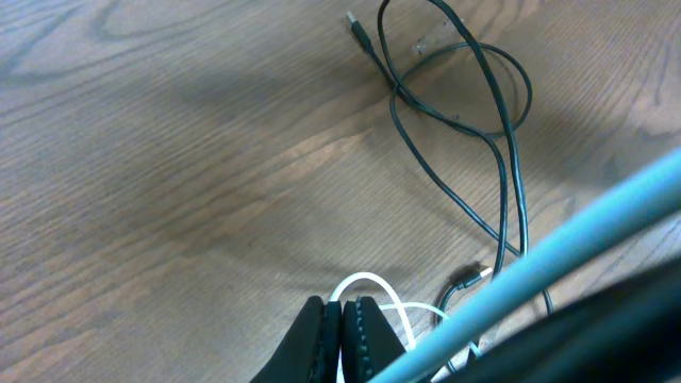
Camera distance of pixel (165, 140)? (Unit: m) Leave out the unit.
0.312
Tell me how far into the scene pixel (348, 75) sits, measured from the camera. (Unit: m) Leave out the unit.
0.358
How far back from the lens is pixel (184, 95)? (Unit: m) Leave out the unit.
0.328
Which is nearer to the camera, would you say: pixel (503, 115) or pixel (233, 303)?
pixel (233, 303)
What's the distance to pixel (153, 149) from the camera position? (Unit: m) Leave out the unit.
0.308
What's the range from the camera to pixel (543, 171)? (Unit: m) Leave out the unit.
0.351
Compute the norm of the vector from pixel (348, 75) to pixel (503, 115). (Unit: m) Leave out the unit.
0.170
